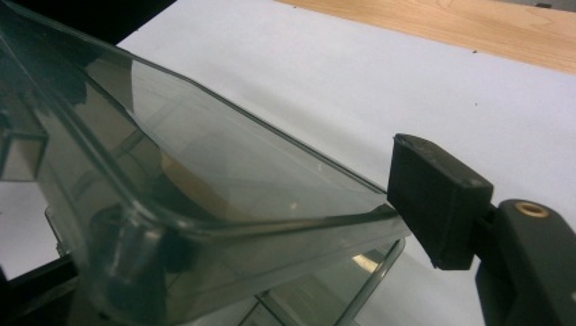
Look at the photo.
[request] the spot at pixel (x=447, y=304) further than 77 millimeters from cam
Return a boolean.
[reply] true
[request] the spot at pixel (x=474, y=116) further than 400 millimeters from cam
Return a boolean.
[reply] false
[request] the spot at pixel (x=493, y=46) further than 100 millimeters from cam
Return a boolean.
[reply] true
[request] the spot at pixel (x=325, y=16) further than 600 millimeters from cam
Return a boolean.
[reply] false
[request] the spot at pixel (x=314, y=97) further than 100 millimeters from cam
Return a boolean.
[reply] true
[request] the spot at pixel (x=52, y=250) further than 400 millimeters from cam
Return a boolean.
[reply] false
